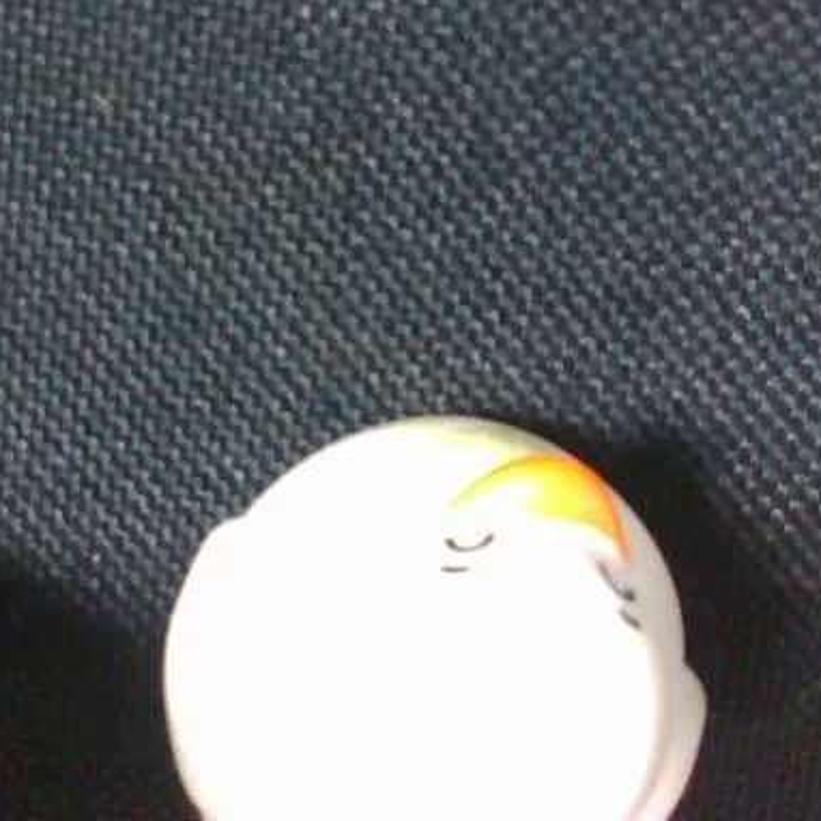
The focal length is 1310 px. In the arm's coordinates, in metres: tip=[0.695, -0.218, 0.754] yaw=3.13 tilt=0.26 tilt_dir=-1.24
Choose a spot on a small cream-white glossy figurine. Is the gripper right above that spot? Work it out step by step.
Small cream-white glossy figurine: at (435, 632)
Where the gripper would land: (334, 633)
Error right in the image ≈ 0.008 m
Error up in the image ≈ 0.009 m
Image right, in the arm's axes = (cos(yaw), sin(yaw)) = (cos(3.13), sin(3.13)) = (-1.000, 0.012)
Image up, in the arm's axes = (-sin(yaw), cos(yaw)) = (-0.012, -1.000)
Move = error right × image right + error up × image up = 0.008 × (-1.000, 0.012) + 0.009 × (-0.012, -1.000) = (-0.008, -0.009) m
Target = tip + move = (0.695, -0.218) + (-0.008, -0.009) = (0.687, -0.227) m
Length of the move = √((-0.008)² + (-0.009)²) = 0.012 m
Lined up (within 0.02 m)? 0.012 < 0.02, so yes
